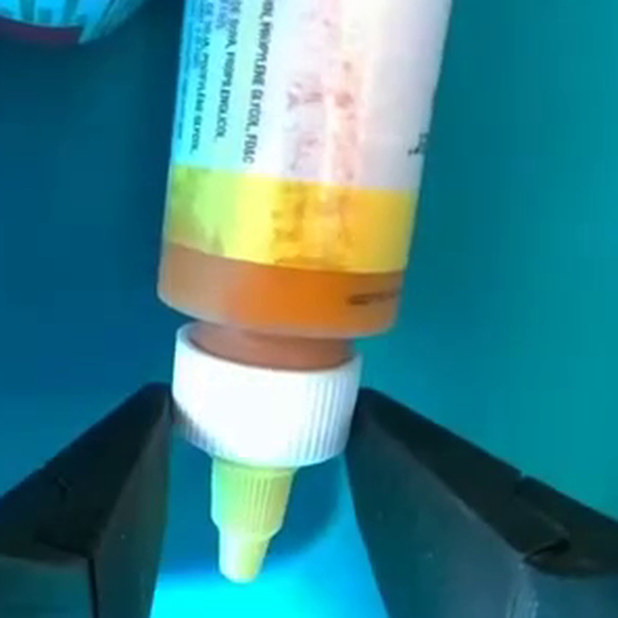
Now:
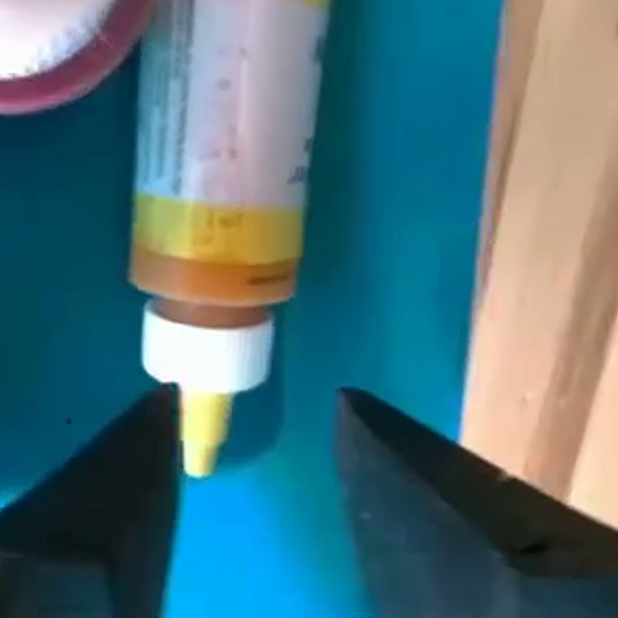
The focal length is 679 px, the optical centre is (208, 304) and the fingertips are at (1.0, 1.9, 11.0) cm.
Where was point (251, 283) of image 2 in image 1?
[351, 303]
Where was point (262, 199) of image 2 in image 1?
[381, 173]
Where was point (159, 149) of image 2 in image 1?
[220, 93]
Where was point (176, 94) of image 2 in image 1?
[254, 7]
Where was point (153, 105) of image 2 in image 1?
[212, 28]
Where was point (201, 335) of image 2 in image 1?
[266, 380]
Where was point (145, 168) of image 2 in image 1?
[193, 124]
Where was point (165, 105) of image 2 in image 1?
[235, 25]
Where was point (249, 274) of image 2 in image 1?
[351, 288]
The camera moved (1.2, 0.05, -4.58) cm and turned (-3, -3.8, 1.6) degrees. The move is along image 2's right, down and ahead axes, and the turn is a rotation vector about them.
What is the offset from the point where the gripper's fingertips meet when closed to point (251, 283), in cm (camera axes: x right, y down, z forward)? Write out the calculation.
Match in image 1: (351, 303)
Lens distortion: small
With the camera's turn undone = (351, 303) rotated by (3, 3.8, -1.6) degrees = (398, 262)
Shift in x = 398 - 251 = 147 px
Pixels from centre = 398 - 208 = 190 px
Depth = (focal length * move right - pixels from centre * move ahead) / shift = (679 * 1.2 - 190 * (-4.58)) / 147 = (814.8 - (-870.2)) / 147 = 1685 / 147 = 11.5 cm
Right of the camera = (x - centre x) * depth / focal length = (251 - 208) * 11.5 / 679 = 0.7 cm
Down from the camera = (y - centre y) * depth / focal length = (283 - 304) * 11.5 / 679 = -0.4 cm
From the fingertips = (right, down, depth) - fingertips = (0.7, -0.4, 11.5) - (1.0, 1.9, 11.0) = (-0.3, -2.3, 0.5) cm
Between the fingers? no
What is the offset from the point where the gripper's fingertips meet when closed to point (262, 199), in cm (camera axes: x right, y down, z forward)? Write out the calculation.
Match in image 1: (381, 173)
Lens distortion: small
With the camera's turn undone = (381, 173) rotated by (3, 3.8, -1.6) degrees = (428, 127)
Shift in x = 428 - 262 = 166 px
Pixels from centre = 428 - 208 = 220 px
Depth = (focal length * move right - pixels from centre * move ahead) / shift = (679 * 1.2 - 220 * (-4.58)) / 166 = (814.8 - (-1007.6)) / 166 = 1822.4 / 166 = 11.0 cm
Right of the camera = (x - centre x) * depth / focal length = (262 - 208) * 11.0 / 679 = 0.9 cm
Down from the camera = (y - centre y) * depth / focal length = (199 - 304) * 11.0 / 679 = -1.7 cm
From the fingertips = (right, down, depth) - fingertips = (0.9, -1.7, 11.0) - (1.0, 1.9, 11.0) = (-0.1, -3.6, 0.0) cm
Between the fingers? no
